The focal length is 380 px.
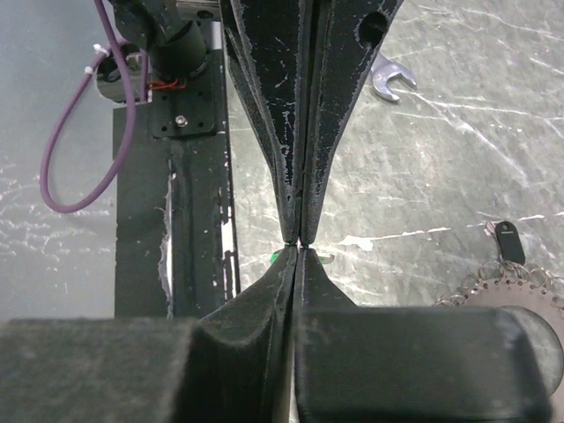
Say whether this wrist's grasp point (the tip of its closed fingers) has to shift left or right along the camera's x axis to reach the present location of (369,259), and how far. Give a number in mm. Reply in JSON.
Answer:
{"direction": "right", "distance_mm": 81}

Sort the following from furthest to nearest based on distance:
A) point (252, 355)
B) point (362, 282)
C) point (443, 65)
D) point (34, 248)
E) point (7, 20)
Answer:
point (7, 20) → point (443, 65) → point (34, 248) → point (362, 282) → point (252, 355)

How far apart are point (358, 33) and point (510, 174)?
0.369 m

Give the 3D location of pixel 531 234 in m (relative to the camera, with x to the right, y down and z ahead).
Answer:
(0.255, 0.024, 0.368)

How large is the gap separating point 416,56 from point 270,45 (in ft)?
1.344

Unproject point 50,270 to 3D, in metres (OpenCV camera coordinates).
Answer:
(-0.229, 0.058, 0.400)

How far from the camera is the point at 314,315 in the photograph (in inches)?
1.35

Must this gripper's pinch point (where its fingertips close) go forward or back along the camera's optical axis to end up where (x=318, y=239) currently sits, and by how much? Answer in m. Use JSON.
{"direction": "forward", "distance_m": 0.238}

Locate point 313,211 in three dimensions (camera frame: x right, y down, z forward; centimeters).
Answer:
(1.1, 0.0, 13.3)

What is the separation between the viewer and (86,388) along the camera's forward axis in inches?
1.24

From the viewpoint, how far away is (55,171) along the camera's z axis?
0.433m

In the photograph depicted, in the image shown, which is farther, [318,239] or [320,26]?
[318,239]

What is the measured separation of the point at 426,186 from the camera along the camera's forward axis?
39.4cm

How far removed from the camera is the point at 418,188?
39.4 cm

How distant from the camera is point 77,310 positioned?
1.260 feet

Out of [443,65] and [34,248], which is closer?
[34,248]

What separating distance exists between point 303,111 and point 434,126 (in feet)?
1.155

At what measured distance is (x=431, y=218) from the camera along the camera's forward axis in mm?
383

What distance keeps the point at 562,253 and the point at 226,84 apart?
0.408 m

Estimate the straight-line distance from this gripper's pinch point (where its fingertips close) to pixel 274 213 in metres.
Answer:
0.253

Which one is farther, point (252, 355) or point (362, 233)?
point (362, 233)

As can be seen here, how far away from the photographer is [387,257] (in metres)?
0.375

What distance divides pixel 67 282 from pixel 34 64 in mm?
276

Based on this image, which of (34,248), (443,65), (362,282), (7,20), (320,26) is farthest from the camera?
(7,20)

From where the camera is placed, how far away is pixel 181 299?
1.241 feet

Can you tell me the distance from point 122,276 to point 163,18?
245 millimetres

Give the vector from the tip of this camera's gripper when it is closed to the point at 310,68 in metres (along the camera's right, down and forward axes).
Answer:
(0.001, -0.057, -0.046)
